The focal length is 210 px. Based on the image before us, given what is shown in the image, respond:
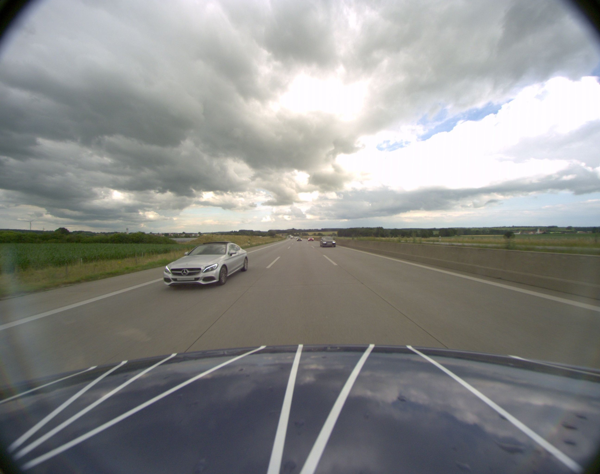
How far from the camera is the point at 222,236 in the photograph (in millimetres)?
79826

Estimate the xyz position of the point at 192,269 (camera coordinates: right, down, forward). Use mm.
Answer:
(-3379, 920, 6526)

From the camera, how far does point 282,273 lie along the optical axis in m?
9.60

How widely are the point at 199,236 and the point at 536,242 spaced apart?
254ft

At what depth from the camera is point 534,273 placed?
568 cm

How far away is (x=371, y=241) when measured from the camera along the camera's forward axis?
20995 millimetres

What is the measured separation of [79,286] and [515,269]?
1507cm

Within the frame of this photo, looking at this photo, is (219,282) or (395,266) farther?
(395,266)

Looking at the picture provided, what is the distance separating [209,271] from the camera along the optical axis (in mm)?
6655

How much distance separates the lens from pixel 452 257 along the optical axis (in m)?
8.80

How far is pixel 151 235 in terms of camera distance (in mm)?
65589

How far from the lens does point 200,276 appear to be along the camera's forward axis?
20.9ft

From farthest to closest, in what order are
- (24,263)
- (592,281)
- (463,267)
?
(24,263), (463,267), (592,281)

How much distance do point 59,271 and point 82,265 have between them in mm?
2172

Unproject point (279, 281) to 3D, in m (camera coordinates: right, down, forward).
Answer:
(-0.84, 1.58, 8.00)

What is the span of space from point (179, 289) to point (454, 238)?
46.3 meters

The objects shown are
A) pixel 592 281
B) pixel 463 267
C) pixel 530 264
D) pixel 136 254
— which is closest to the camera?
pixel 592 281

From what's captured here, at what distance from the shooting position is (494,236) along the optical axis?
3209cm

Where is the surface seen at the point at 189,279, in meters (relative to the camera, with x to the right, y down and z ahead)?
(-3.44, 1.21, 6.47)

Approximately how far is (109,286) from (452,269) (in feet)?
44.3

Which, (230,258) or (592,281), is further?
(230,258)

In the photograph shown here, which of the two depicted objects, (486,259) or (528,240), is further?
(528,240)

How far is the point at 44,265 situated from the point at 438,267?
31754mm
